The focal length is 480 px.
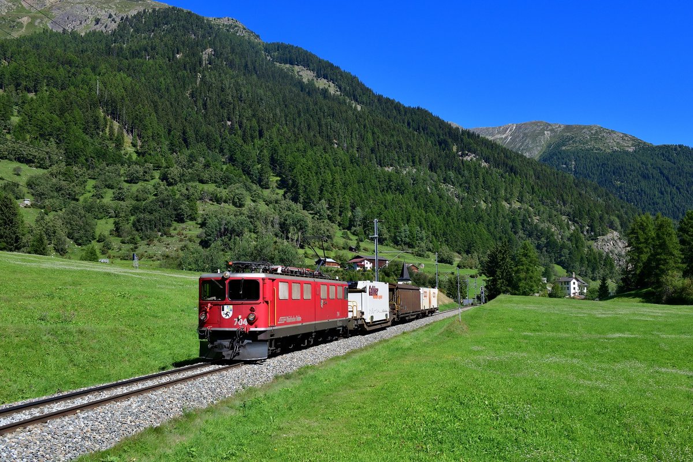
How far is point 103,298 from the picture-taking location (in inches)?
1206

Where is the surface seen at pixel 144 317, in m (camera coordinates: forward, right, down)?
(28.66, -12.05, 5.18)

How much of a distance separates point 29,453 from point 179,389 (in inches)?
229

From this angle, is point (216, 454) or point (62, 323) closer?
point (216, 454)

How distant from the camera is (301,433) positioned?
1053 centimetres

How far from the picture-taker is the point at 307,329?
26172 millimetres

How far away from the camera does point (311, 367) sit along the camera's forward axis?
1995 centimetres

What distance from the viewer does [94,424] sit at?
11125mm

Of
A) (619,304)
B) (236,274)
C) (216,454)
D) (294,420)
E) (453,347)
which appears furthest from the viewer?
(619,304)

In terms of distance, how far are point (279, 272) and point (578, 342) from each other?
17722 mm

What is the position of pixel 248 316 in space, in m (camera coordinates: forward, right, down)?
(20.92, -4.26, 3.70)

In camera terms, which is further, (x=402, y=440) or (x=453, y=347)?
(x=453, y=347)

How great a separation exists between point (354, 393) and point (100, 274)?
35.2m

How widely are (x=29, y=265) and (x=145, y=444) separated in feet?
120

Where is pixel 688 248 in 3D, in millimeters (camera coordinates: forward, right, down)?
(74062, 52576, 2711)

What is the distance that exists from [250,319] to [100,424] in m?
9.85

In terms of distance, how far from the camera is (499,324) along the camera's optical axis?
4122cm

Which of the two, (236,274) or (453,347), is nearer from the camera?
(236,274)

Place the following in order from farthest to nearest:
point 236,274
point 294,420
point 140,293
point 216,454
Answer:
point 140,293
point 236,274
point 294,420
point 216,454

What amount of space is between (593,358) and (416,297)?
37524mm

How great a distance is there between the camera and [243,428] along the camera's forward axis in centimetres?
1113

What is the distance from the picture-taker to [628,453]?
852cm

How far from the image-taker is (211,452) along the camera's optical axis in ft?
30.9
